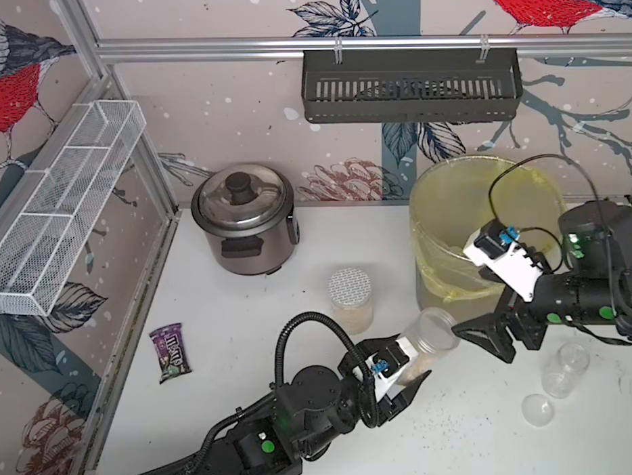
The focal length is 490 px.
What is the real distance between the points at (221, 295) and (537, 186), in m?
0.69
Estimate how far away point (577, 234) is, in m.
0.47
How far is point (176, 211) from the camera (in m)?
1.26
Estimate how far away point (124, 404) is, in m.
0.92
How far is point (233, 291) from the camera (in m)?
1.08
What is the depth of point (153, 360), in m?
0.97
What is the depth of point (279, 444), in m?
0.59
